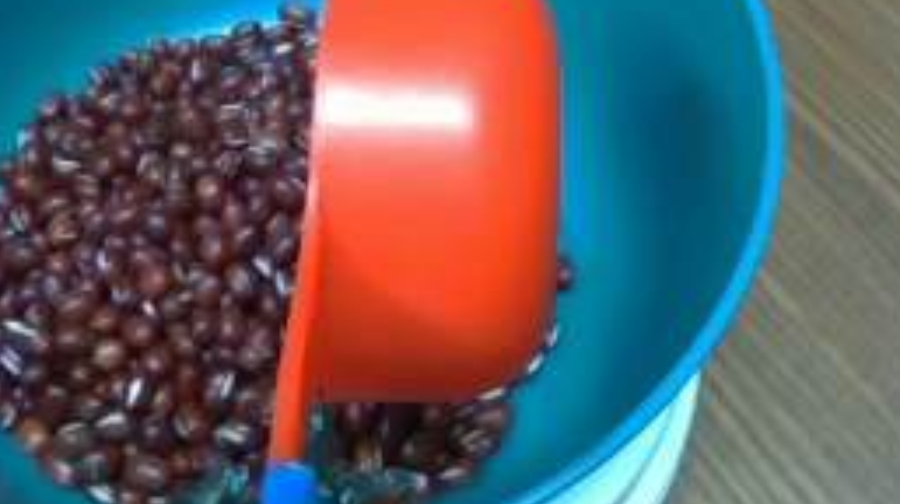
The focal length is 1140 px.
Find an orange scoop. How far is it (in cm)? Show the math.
Location: (428, 218)
Edge pixels: (310, 199), (554, 229)
Span in pixels = √((554 − 310)² + (229 − 199)²) = 246 px
True span ≈ 3.0 cm
Distance = focal length × true span / span in pixels = 1140 × 3.0 / 246 = 13.9 cm
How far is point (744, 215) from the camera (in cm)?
16.5
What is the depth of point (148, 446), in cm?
19.9
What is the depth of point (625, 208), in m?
0.22
